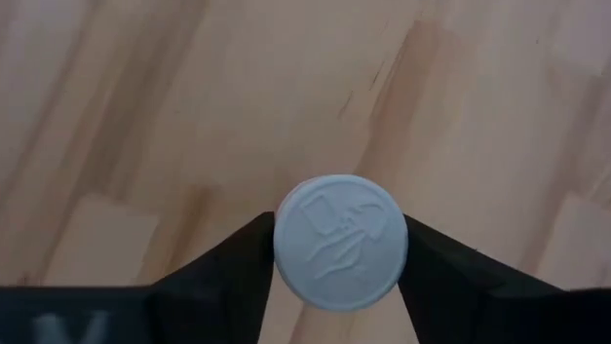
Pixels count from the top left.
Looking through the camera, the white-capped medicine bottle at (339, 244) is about 8.4 cm away.
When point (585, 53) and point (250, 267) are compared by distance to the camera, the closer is point (250, 267).
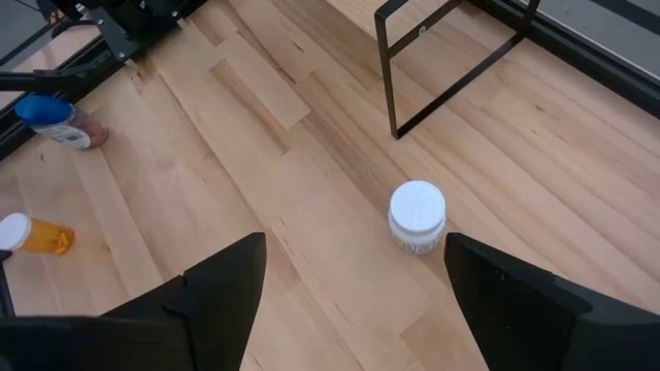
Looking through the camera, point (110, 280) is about 42.0 cm away.
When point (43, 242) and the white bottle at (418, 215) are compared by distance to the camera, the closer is the white bottle at (418, 215).
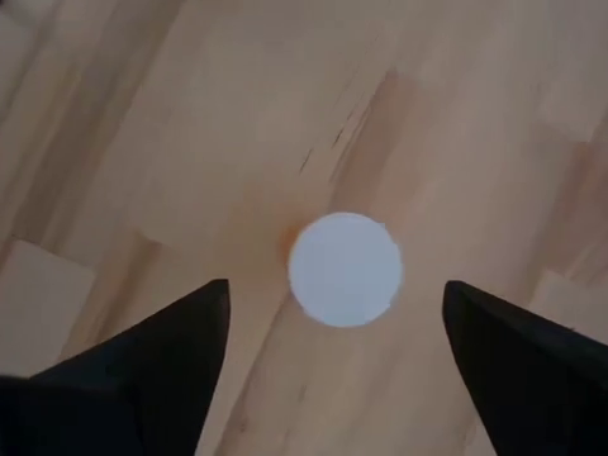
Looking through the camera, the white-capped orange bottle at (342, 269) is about 15.8 cm away.
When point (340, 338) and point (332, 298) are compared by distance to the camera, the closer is point (332, 298).
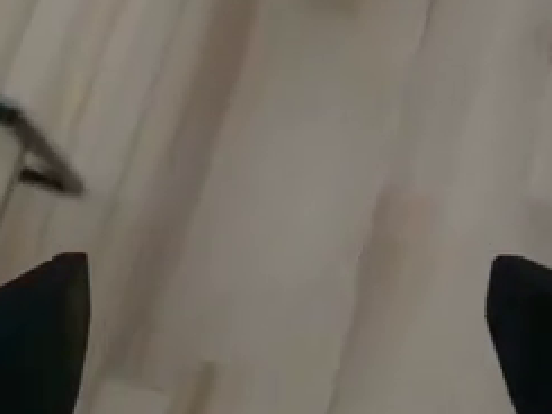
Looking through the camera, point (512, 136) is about 49.3 cm away.
